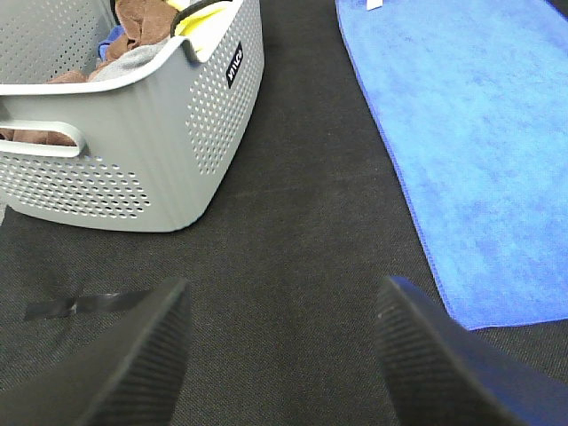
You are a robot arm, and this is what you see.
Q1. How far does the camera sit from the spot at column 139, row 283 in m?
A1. 0.418 metres

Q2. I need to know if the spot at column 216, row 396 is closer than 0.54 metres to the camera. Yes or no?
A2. Yes

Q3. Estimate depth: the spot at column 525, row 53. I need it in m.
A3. 0.598 metres

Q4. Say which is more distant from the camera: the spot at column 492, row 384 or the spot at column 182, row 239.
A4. The spot at column 182, row 239

